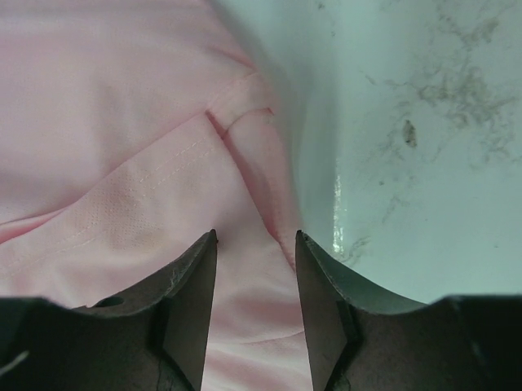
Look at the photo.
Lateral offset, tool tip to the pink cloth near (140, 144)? Left: 6 cm.
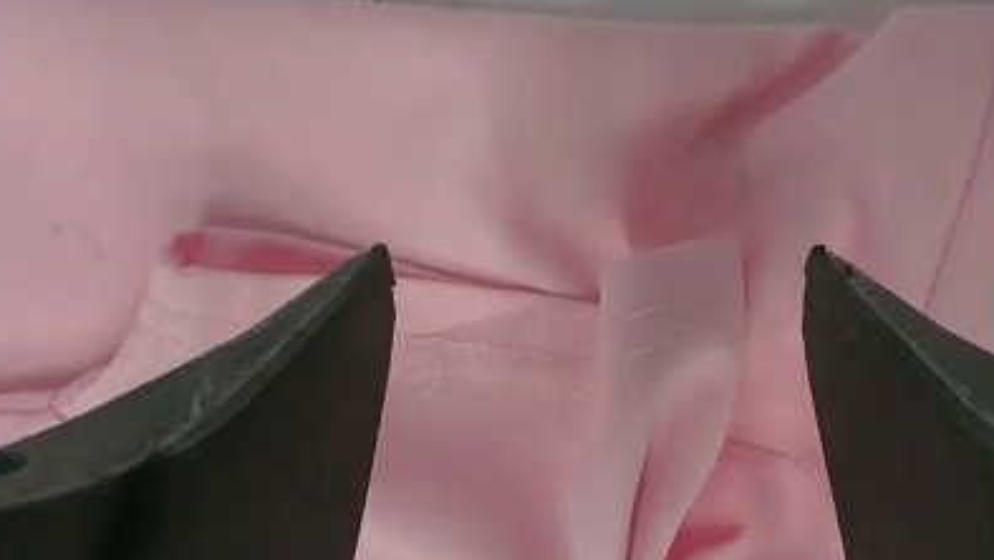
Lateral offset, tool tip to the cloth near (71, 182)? Left: 11 cm.
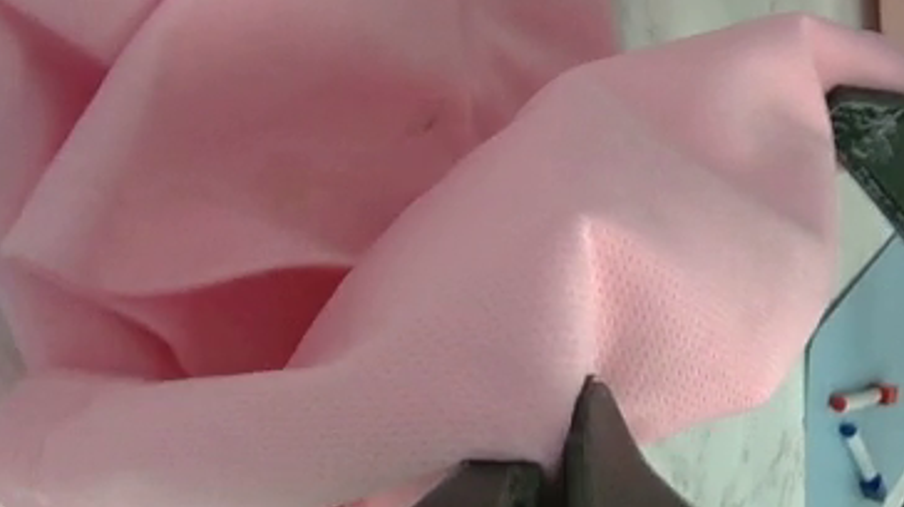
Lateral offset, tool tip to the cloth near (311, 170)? Left: 5 cm.
